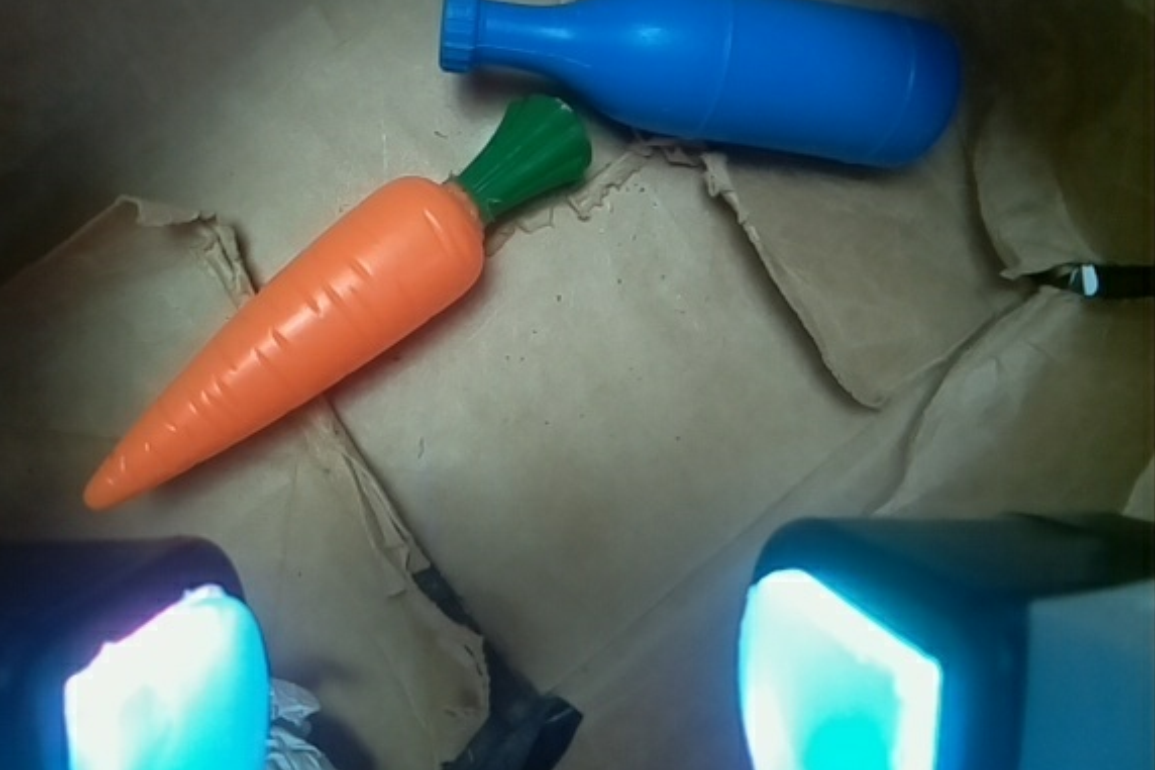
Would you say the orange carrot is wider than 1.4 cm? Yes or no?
yes

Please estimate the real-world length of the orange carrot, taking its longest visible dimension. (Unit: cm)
12.7 cm

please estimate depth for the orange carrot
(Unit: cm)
13.2 cm

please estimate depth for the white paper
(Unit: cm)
12.3 cm

